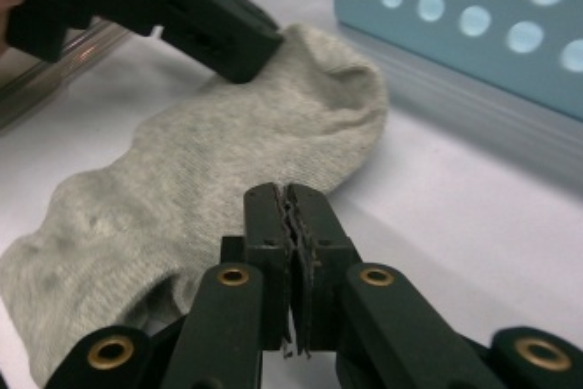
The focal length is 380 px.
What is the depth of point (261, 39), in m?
0.131
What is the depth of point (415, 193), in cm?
11.5
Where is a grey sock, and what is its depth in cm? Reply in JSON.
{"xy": [184, 183], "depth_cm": 11.2}
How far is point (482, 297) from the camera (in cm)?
9.6
